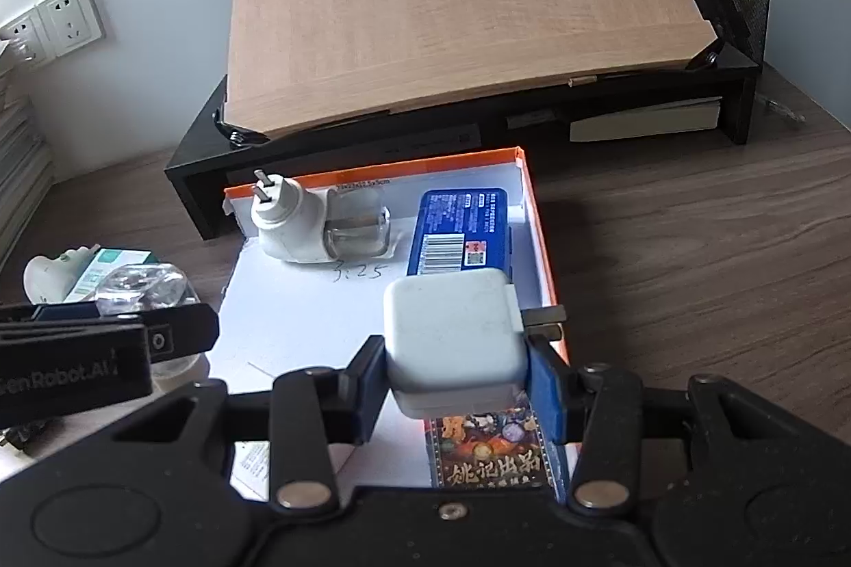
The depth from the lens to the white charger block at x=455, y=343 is 129 mm.
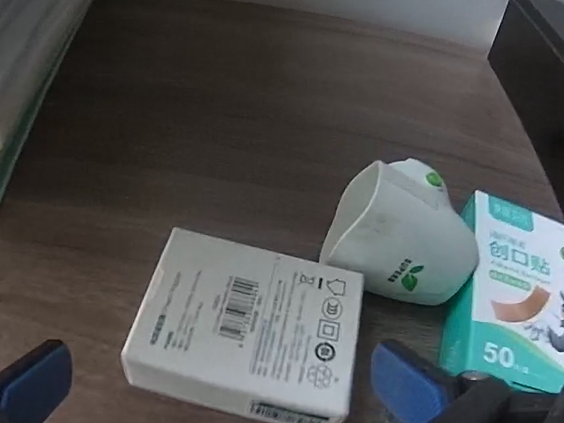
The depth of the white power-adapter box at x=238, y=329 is 166 mm.
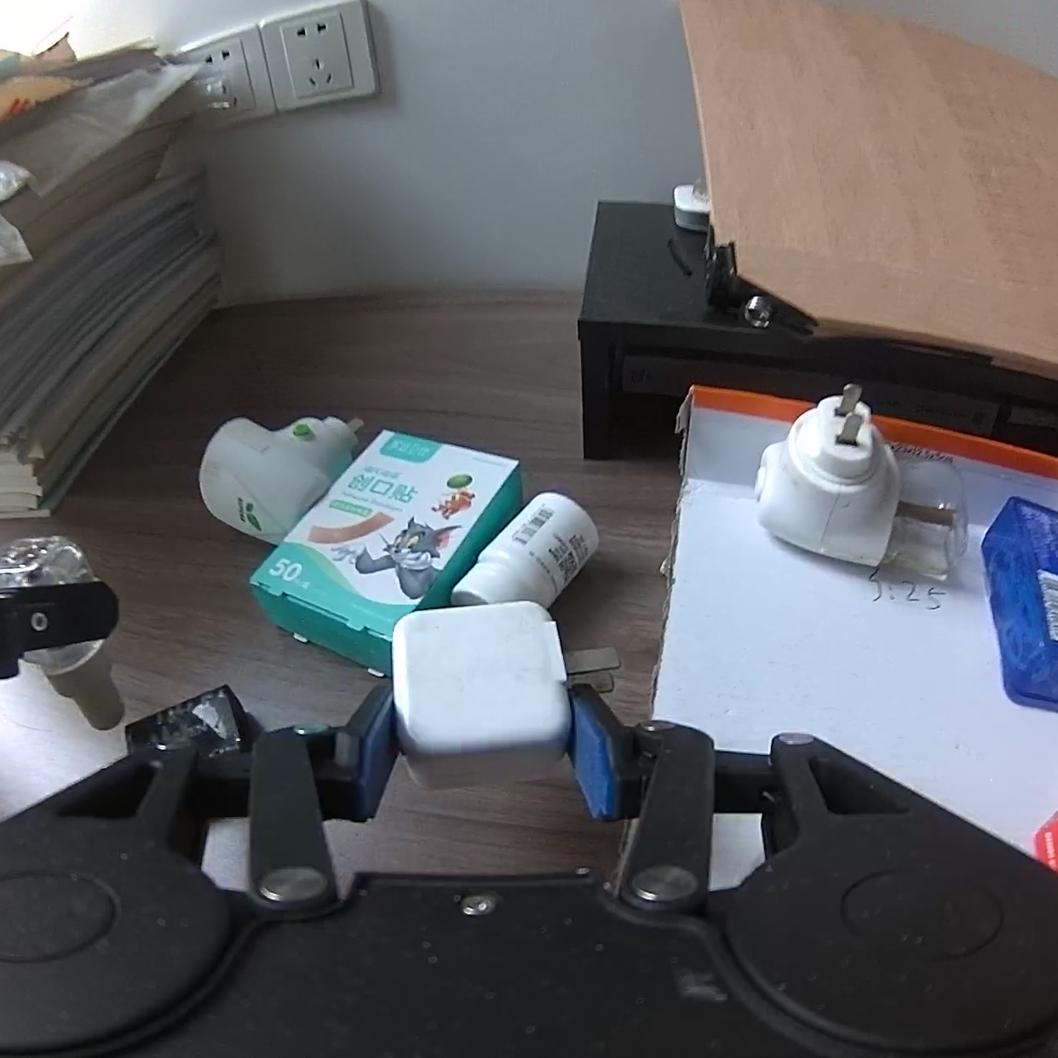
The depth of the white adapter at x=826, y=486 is 203 mm.
